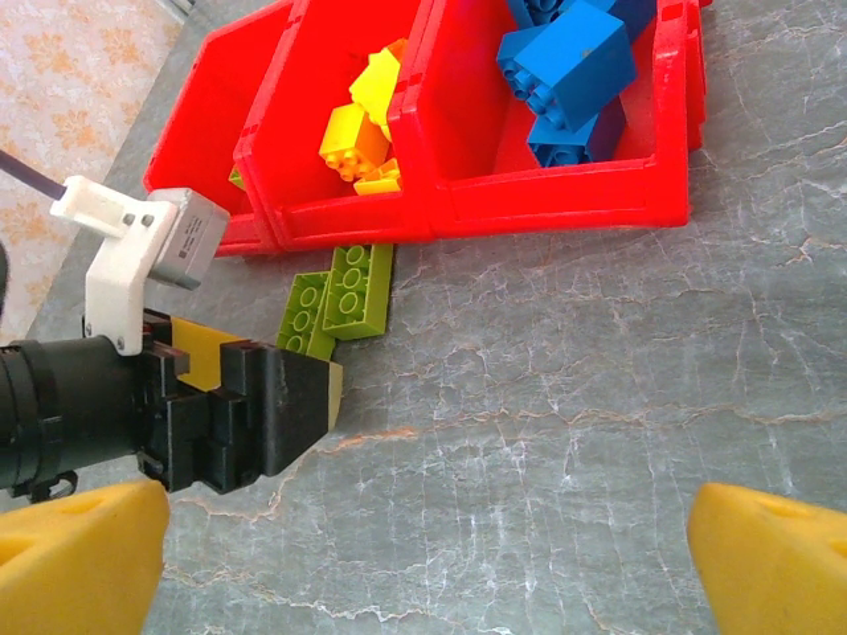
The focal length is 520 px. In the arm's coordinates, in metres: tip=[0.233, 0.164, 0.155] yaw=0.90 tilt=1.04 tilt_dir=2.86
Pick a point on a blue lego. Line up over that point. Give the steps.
Blue lego: at (592, 144)
Spot straight below the gripper: (626, 543)
Error right in the image ≈ 0.020 m, ignoring height (the point only appears left of the landing spot because of the viewpoint)
Error up in the image ≈ 0.169 m
Image right, in the arm's axes = (cos(yaw), sin(yaw)) = (cos(0.90), sin(0.90)) = (0.622, 0.783)
Image up, in the arm's axes = (-sin(yaw), cos(yaw)) = (-0.783, 0.622)
Move = error right × image right + error up × image up = 0.020 × (0.622, 0.783) + 0.169 × (-0.783, 0.622) = (-0.120, 0.121) m
Target = tip + move = (0.233, 0.164) + (-0.120, 0.121) = (0.113, 0.285) m
Distance to move = √((-0.120)² + 0.121²) = 0.170 m
Already lined up (within 0.02 m)? 0.170 ≥ 0.02, so no
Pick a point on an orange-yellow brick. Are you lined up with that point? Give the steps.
Orange-yellow brick: at (354, 146)
Spot straight below the gripper: (626, 543)
Error right in the image ≈ -0.119 m
Error up in the image ≈ 0.232 m
Image right, in the arm's axes = (cos(yaw), sin(yaw)) = (cos(0.90), sin(0.90)) = (0.622, 0.783)
Image up, in the arm's axes = (-sin(yaw), cos(yaw)) = (-0.783, 0.622)
Move = error right × image right + error up × image up = -0.119 × (0.622, 0.783) + 0.232 × (-0.783, 0.622) = (-0.256, 0.051) m
Target = tip + move = (0.233, 0.164) + (-0.256, 0.051) = (-0.023, 0.215) m
Distance to move = √((-0.256)² + 0.051²) = 0.261 m
Lined up (within 0.02 m)? 0.261 ≥ 0.02, so no
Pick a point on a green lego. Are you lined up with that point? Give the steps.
Green lego: at (360, 277)
Spot straight below the gripper: (626, 543)
Error right in the image ≈ -0.121 m
Error up in the image ≈ 0.145 m
Image right, in the arm's axes = (cos(yaw), sin(yaw)) = (cos(0.90), sin(0.90)) = (0.622, 0.783)
Image up, in the arm's axes = (-sin(yaw), cos(yaw)) = (-0.783, 0.622)
Move = error right × image right + error up × image up = -0.121 × (0.622, 0.783) + 0.145 × (-0.783, 0.622) = (-0.189, -0.005) m
Target = tip + move = (0.233, 0.164) + (-0.189, -0.005) = (0.044, 0.159) m
Distance to move = √((-0.189)² + (-0.005)²) = 0.189 m
Lined up (within 0.02 m)? 0.189 ≥ 0.02, so no
